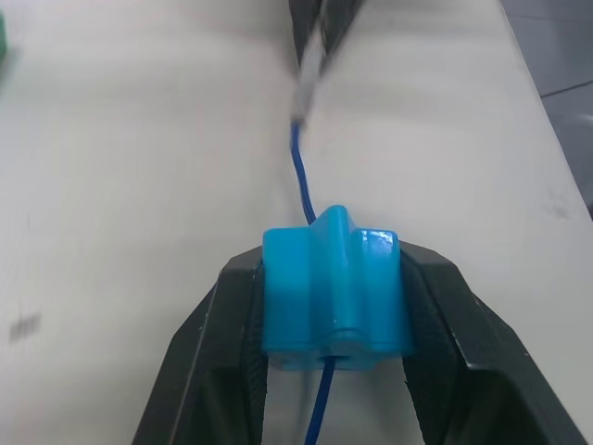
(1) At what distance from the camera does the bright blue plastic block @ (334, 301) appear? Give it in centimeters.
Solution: The bright blue plastic block @ (334, 301) sits about 7.0 centimeters away.
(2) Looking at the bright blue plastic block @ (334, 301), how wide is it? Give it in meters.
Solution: The bright blue plastic block @ (334, 301): about 0.029 meters.
